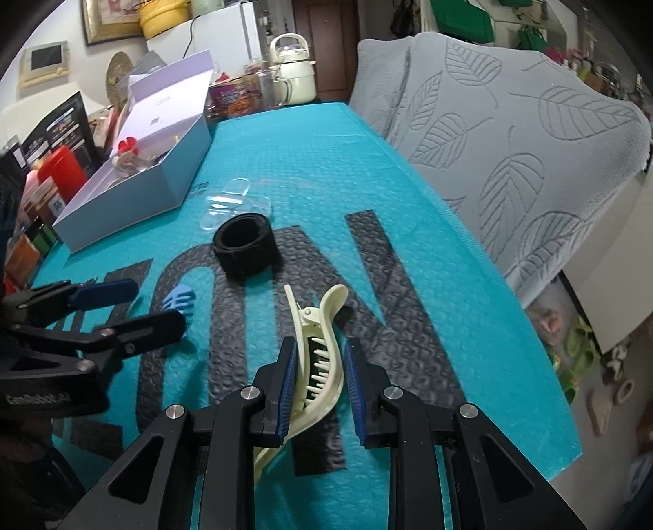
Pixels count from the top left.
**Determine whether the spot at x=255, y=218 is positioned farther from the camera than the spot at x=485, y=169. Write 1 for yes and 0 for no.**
0

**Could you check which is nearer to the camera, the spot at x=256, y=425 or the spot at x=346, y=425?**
The spot at x=256, y=425, it seems.

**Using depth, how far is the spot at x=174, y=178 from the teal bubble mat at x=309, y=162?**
Just about 157 mm.

